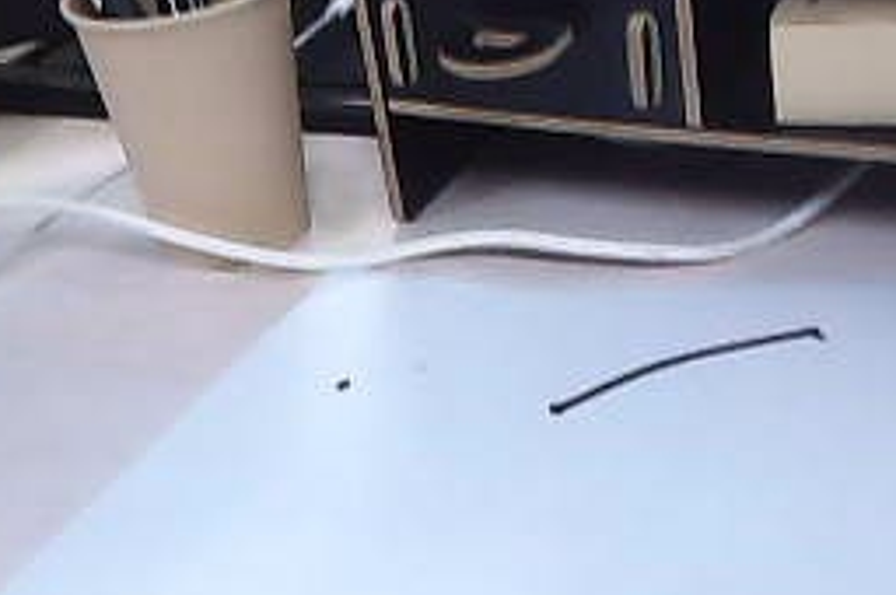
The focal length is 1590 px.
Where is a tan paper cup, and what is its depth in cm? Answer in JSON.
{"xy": [197, 82], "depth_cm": 49.5}
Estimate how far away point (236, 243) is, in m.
0.522
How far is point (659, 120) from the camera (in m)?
0.469
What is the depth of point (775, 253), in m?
0.481
